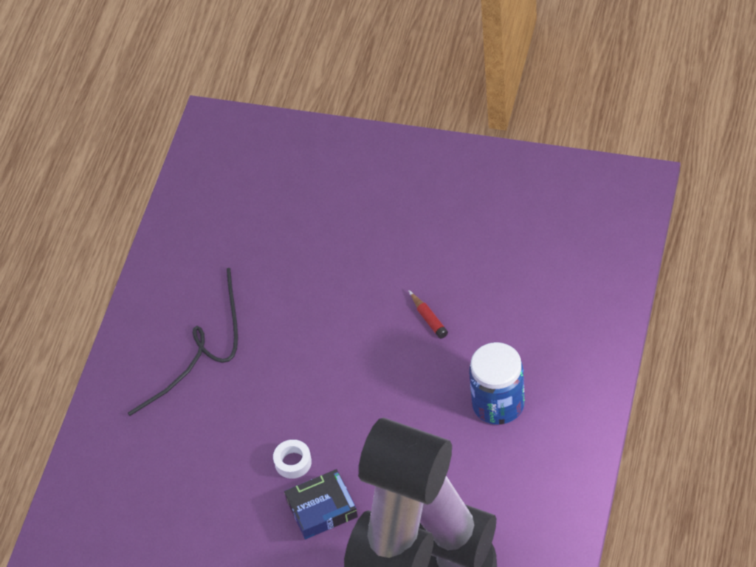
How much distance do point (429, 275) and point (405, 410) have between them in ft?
0.776

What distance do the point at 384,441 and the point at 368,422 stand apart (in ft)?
1.939

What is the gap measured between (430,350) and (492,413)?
163 millimetres

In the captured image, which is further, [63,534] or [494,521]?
[63,534]

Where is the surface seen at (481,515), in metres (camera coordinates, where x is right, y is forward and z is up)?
(0.134, 2.568, -0.300)

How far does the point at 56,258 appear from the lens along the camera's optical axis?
4163mm

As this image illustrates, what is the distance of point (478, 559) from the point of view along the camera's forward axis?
2.574 meters

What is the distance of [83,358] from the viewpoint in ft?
13.154

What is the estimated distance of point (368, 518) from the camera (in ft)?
7.780

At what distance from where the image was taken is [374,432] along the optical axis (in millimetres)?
2244

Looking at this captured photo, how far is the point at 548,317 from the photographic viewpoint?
2.905m

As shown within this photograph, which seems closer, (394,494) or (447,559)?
(394,494)

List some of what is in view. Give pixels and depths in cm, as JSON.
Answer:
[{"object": "marker", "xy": [430, 317], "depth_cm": 290.3}]

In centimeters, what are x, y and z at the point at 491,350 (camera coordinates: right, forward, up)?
(15.7, 275.0, -9.2)

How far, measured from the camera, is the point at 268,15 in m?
4.515

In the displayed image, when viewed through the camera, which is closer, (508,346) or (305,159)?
(508,346)

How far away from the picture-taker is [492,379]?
8.934 feet

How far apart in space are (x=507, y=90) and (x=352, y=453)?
1560mm
